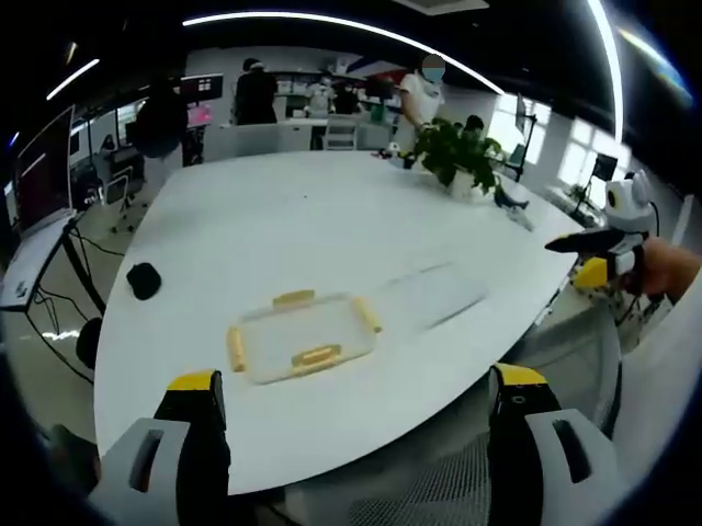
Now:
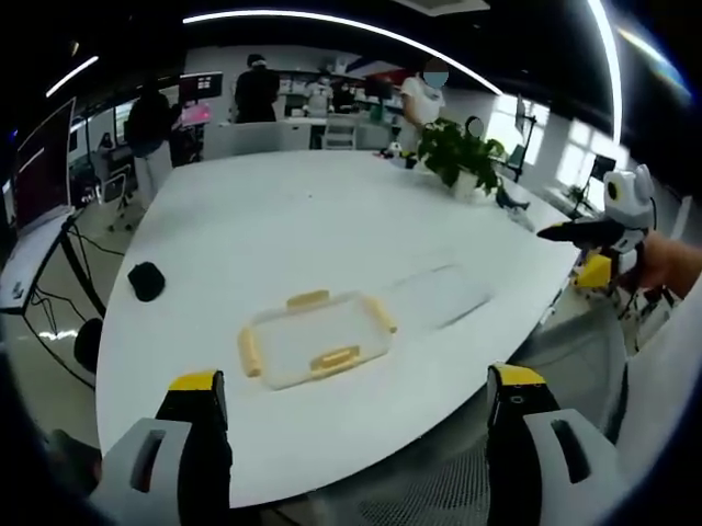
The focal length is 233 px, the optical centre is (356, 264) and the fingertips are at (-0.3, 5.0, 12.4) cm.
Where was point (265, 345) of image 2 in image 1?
[250, 342]
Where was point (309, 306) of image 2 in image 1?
[295, 305]
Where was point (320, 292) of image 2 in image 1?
[306, 291]
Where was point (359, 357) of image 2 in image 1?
[340, 356]
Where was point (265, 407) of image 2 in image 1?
[253, 402]
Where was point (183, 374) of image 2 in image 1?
[182, 374]
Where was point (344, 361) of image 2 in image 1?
[325, 358]
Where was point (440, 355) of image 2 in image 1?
[427, 355]
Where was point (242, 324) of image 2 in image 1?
[231, 323]
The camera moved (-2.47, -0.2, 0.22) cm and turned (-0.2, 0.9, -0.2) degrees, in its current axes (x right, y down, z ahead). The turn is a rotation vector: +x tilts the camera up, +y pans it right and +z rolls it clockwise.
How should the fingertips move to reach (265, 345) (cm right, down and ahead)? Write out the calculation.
Same point in image 1: (250, 342)
Lens distortion: too large to triangulate
Estimated depth ≈ 27.0 cm
Right of the camera ≈ -11.7 cm
Down from the camera ≈ 10.5 cm
From the fingertips = (right, down, depth) - fingertips = (-11.7, 10.5, 27.0) - (-0.3, 5.0, 12.4) = (-11.4, 5.5, 14.6) cm
Would the fingertips close on that exact spot? no
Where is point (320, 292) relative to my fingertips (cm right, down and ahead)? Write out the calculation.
Same point in image 1: (306, 291)
Lens distortion: small
Corrected for the turn = (306, 291) rotated by (0.2, -0.9, 0.2) degrees = (302, 290)
Shift in x = 302 - 320 = -18 px
Pixels from centre = 302 - 356 = -54 px
Depth = (focal length · move right - pixels from centre · move ahead) / shift = (233 · (-2.47) - (-54) · 0.22) / (-18) = (-575.51 - (-11.88)) / (-18) = -563.63 / (-18) = 31.3 cm
Right of the camera = (x - centre x) · depth / focal length = (320 - 356) · 31.3 / 233 = -4.8 cm
Down from the camera = (y - centre y) · depth / focal length = (292 - 264) · 31.3 / 233 = 3.8 cm
From the fingertips = (right, down, depth) - fingertips = (-4.8, 3.8, 31.3) - (-0.3, 5.0, 12.4) = (-4.5, -1.2, 18.9) cm
Would the fingertips close on that exact spot? no
